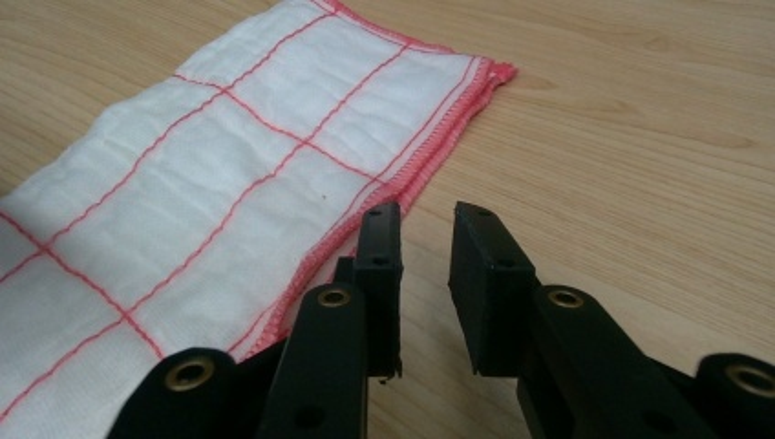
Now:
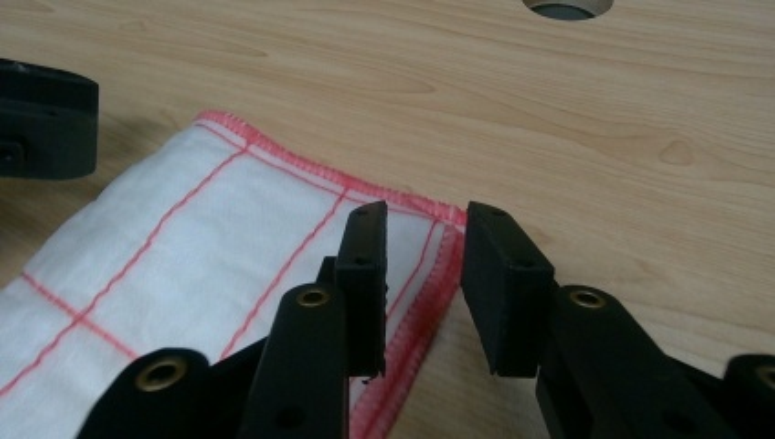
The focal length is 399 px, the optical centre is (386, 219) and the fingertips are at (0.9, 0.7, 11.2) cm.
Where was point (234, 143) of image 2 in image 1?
[325, 9]
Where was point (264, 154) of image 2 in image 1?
[347, 18]
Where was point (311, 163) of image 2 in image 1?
[382, 28]
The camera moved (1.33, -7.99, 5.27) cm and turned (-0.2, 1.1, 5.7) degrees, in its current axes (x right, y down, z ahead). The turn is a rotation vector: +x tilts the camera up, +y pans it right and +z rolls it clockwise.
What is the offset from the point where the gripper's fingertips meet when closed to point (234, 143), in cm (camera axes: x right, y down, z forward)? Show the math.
Match in image 1: (325, 9)
Lens distortion: small
Without the rotation = (325, 9) rotated by (0.2, -1.1, -5.7) degrees = (296, 14)
Disparity in y = 14 - 143 = -129 px
Pixels from centre = 14 - 219 = -205 px
Depth = (focal length * move down - pixels from centre * move ahead) / disparity = (399 * (-7.99) - (-205) * 5.27) / (-129) = (-3188.01 - (-1080.35)) / (-129) = -2107.66 / (-129) = 16.3 cm
Right of the camera = (x - centre x) * depth / focal length = (234 - 386) * 16.3 / 399 = -6.2 cm
Down from the camera = (y - centre y) * depth / focal length = (143 - 219) * 16.3 / 399 = -3.1 cm
From the fingertips = (right, down, depth) - fingertips = (-6.2, -3.1, 16.3) - (0.9, 0.7, 11.2) = (-7.1, -3.8, 5.1) cm
Is that point where the fingertips would close? no
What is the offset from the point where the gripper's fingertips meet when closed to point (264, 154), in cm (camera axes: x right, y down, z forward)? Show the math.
Match in image 1: (347, 18)
Lens distortion: small
Without the rotation = (347, 18) rotated by (0.2, -1.1, -5.7) degrees = (319, 21)
Disparity in y = 21 - 154 = -133 px
Pixels from centre = 21 - 219 = -198 px
Depth = (focal length * move down - pixels from centre * move ahead) / disparity = (399 * (-7.99) - (-198) * 5.27) / (-133) = (-3188.01 - (-1043.46)) / (-133) = -2144.55 / (-133) = 16.1 cm
Right of the camera = (x - centre x) * depth / focal length = (264 - 386) * 16.1 / 399 = -4.9 cm
Down from the camera = (y - centre y) * depth / focal length = (154 - 219) * 16.1 / 399 = -2.6 cm
From the fingertips = (right, down, depth) - fingertips = (-4.9, -2.6, 16.1) - (0.9, 0.7, 11.2) = (-5.8, -3.3, 4.9) cm
Is that point where the fingertips would close? no
